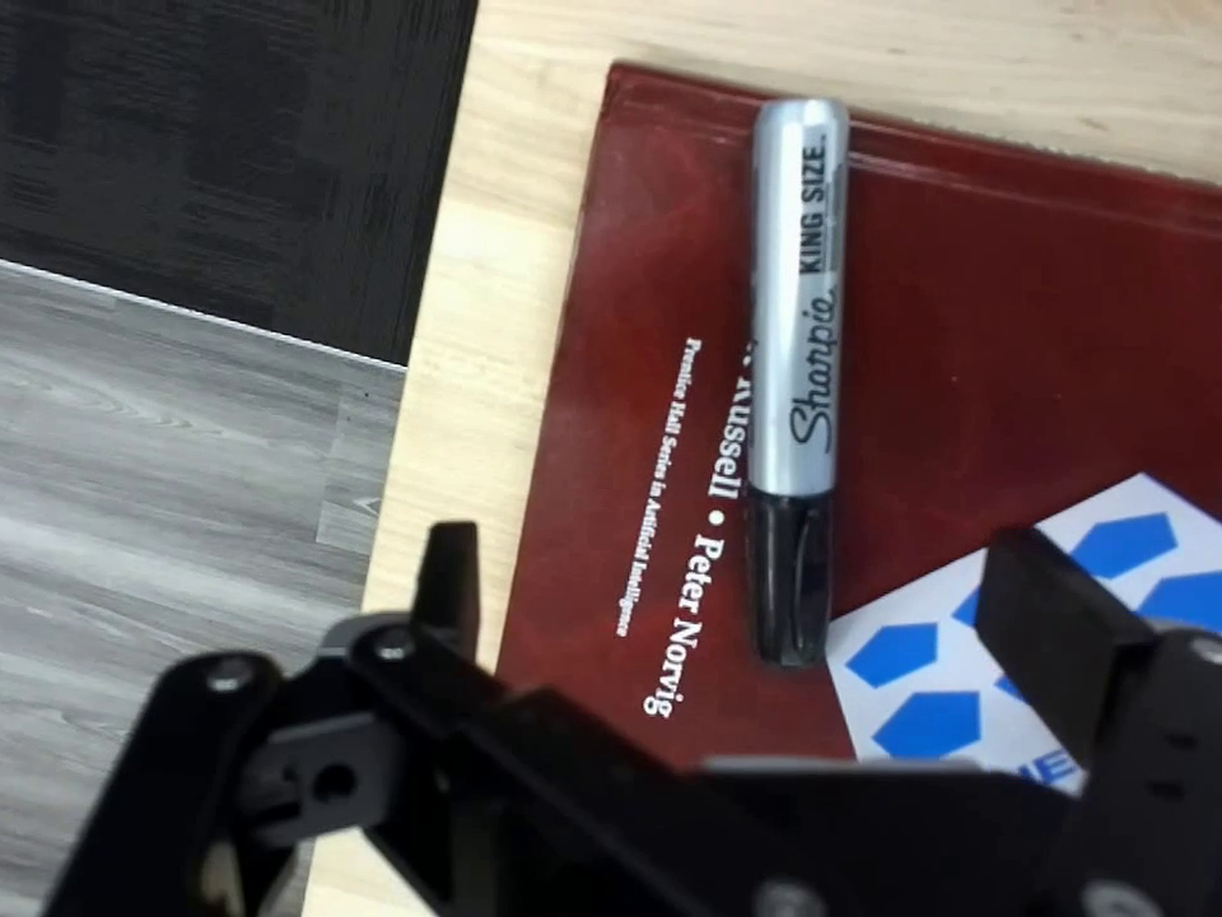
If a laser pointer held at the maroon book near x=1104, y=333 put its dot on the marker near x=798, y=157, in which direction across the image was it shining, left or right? Left.
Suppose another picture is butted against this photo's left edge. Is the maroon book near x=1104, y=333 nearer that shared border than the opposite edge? No.
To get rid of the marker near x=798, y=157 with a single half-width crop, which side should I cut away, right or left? Right.
